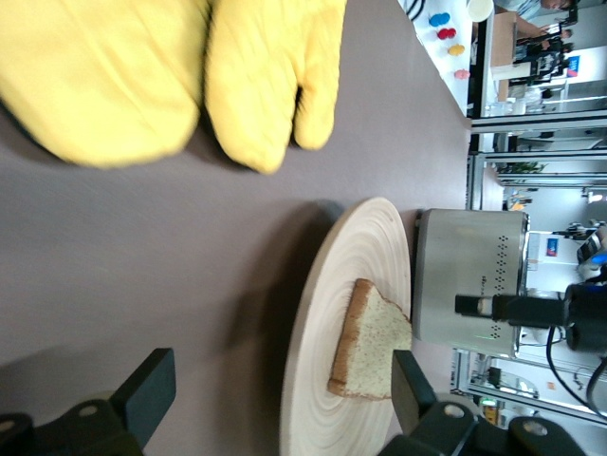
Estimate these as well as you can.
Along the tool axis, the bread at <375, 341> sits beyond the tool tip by 212mm.
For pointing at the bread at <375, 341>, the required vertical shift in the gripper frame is down.
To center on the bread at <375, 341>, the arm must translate right.
